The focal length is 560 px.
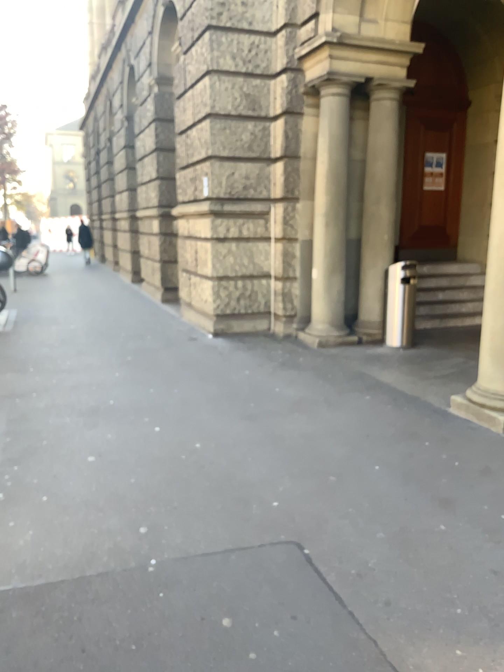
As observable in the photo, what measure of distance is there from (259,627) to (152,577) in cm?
55

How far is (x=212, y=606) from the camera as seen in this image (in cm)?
227

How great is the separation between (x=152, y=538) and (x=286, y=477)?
962mm

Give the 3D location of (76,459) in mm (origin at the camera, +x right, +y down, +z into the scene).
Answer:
(-1117, 836, 3611)

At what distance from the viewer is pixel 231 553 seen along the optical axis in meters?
2.64

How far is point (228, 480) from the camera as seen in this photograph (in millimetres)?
3371

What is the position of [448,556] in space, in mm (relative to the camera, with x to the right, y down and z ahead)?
(924, 1063, 2637)

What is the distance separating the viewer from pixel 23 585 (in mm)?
2385

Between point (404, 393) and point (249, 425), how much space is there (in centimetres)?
151

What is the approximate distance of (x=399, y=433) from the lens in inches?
161

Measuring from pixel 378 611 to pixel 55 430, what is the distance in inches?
105

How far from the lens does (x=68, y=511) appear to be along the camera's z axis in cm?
297

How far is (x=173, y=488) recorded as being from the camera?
3258 mm

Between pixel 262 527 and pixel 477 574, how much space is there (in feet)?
3.33

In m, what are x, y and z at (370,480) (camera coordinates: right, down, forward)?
(0.71, 0.91, 3.38)

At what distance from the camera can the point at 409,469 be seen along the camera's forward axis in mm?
3508

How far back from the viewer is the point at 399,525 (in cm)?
290
